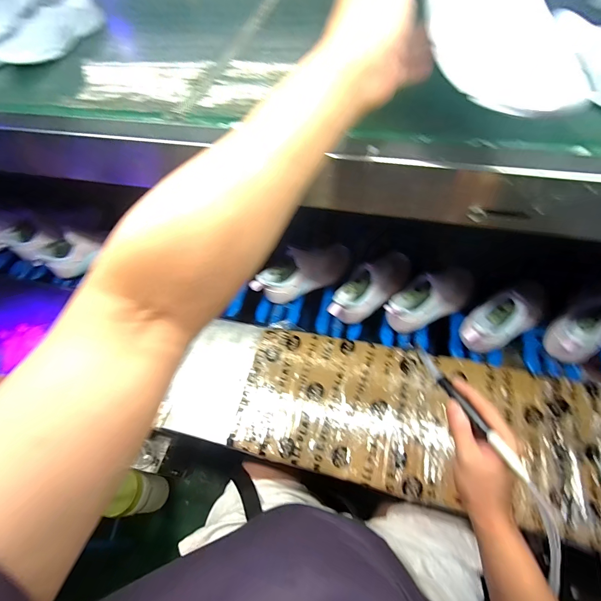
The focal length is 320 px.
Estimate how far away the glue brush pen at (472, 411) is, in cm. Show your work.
Edge pixels: (416, 348), (532, 483)
Actual span parallel to the image plane ≈ 20.9 cm
Span in the image = sqrt((532 - 416)^2 + (483 - 348)^2) = 178 px
Distance = focal length * actual span / span in the image = 320 * 20.9 / 178 = 37.6 cm
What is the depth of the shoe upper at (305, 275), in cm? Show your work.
Edge pixels: (252, 290), (347, 249)
Actual span parallel to the image plane ≈ 23.3 cm
Span in the image = sqrt((347 - 252)^2 + (290 - 249)^2) = 103 px
Distance = focal length * actual span / span in the image = 320 * 23.3 / 103 = 72.4 cm
